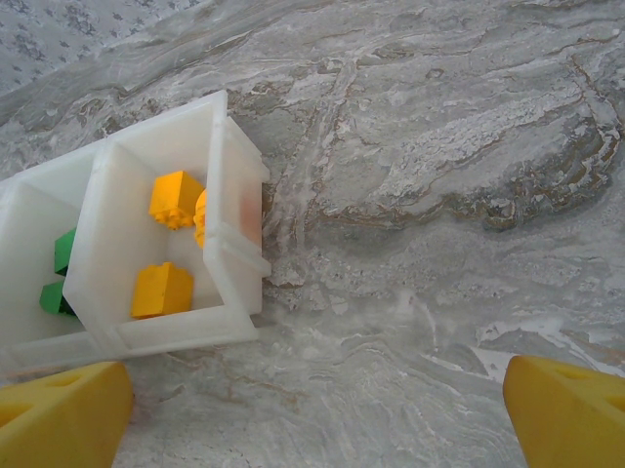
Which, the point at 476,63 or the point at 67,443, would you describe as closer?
the point at 67,443

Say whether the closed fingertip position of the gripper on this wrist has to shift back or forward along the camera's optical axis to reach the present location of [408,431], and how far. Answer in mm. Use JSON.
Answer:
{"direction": "forward", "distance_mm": 127}

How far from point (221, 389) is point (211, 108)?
8.30 inches

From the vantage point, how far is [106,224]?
11.50 inches

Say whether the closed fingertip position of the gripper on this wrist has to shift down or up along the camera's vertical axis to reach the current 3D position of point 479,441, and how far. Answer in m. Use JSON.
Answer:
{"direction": "down", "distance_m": 0.077}

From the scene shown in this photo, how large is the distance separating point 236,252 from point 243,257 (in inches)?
0.42

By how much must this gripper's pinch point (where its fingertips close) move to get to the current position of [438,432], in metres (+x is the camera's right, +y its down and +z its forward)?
(0.070, 0.077, 0.121)

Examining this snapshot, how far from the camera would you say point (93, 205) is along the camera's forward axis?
295 mm

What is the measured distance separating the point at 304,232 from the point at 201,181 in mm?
123

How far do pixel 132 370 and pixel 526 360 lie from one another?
317 millimetres

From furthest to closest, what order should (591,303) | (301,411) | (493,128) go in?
1. (493,128)
2. (301,411)
3. (591,303)

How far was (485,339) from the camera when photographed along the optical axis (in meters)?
0.224

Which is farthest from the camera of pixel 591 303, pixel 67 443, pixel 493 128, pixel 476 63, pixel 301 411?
pixel 476 63

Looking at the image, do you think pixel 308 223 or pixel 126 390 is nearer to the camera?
pixel 126 390

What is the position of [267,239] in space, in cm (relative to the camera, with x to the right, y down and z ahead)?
(-3.9, 0.4, 31.6)

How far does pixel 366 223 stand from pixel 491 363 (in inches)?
4.87

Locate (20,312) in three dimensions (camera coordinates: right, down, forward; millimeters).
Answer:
(-258, 69, 331)

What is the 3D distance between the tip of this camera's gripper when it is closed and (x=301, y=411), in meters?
0.176

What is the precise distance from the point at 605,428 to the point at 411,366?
0.179 m

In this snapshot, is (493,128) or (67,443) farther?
(493,128)

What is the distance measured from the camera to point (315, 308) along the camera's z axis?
0.274 meters

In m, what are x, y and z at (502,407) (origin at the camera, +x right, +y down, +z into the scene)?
(0.104, 0.095, 0.208)

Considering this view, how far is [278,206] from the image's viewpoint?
1.065 ft

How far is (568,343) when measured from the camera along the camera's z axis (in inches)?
8.16

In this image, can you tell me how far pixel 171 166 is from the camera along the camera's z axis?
34.4cm

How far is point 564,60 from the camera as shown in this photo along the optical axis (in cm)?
27.5

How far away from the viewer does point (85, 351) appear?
29.4cm
